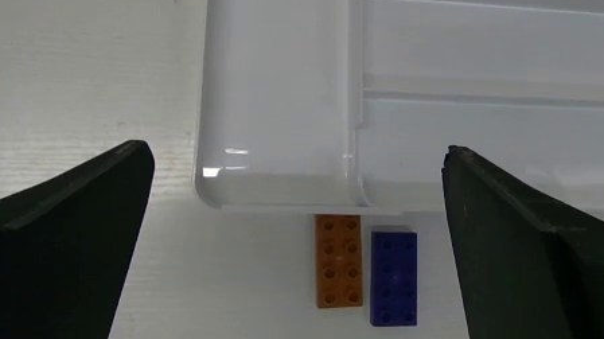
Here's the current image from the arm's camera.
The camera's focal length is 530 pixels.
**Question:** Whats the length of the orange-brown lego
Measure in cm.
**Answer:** The real-world length of the orange-brown lego comes to approximately 6.1 centimeters.

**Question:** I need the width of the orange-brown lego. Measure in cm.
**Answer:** The width of the orange-brown lego is 3.1 centimeters.

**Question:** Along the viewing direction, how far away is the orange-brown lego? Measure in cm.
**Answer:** The range from the camera to the orange-brown lego is 36.6 centimeters.

